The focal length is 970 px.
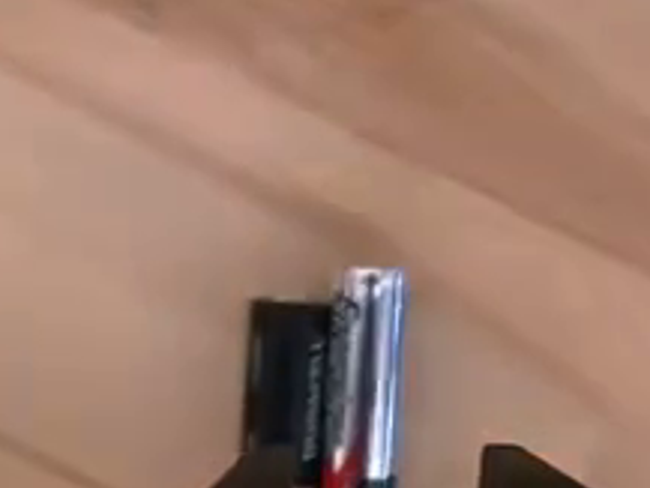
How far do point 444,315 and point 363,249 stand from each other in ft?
0.063

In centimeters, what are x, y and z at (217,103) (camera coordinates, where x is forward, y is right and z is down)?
(18.2, -2.0, -2.6)

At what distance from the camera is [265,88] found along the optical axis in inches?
7.15

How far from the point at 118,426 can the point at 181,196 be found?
45 millimetres

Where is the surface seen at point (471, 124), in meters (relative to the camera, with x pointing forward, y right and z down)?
(0.181, 0.027, -0.021)

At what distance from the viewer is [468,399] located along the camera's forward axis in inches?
7.07

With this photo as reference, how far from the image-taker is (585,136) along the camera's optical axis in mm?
181

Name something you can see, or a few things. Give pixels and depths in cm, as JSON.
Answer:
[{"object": "silvery battery", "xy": [360, 408], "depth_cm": 17.0}]

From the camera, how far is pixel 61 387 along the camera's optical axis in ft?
0.590

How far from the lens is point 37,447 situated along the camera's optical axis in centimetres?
17.9

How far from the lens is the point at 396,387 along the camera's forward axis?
0.172 metres

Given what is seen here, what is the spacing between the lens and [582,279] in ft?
0.591

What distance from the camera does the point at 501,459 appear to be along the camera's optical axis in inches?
3.92

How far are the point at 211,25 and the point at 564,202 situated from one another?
0.072 meters

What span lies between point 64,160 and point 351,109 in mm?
54
